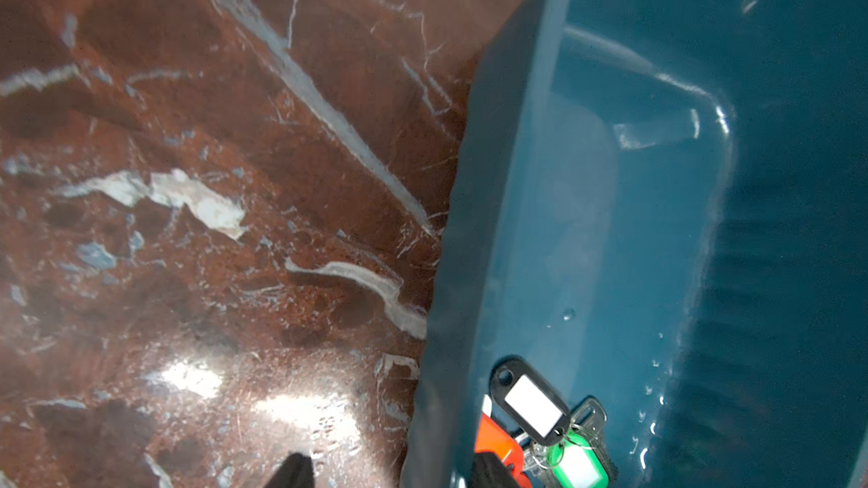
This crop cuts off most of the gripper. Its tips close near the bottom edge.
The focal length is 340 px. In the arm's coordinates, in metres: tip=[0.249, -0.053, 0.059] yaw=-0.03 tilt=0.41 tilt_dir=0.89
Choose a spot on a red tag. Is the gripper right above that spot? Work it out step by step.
Red tag: at (495, 438)
Spot straight below the gripper: (359, 388)
Gap right in the image ≈ 0.061 m
Gap up in the image ≈ -0.026 m
Image right, in the arm's axes = (cos(yaw), sin(yaw)) = (cos(-0.03), sin(-0.03)) = (1.000, -0.030)
Image up, in the arm's axes = (-sin(yaw), cos(yaw)) = (0.030, 1.000)
Move = gap right * image right + gap up * image up = 0.061 * (1.000, -0.030) + (-0.026) * (0.030, 1.000) = (0.060, -0.028) m
Goal = tip + move = (0.249, -0.053) + (0.060, -0.028) = (0.309, -0.081) m
Length of the move = sqrt(0.060^2 + (-0.028)^2) = 0.066 m
Lined up (within 0.02 m)? 0.066 >= 0.02, so no
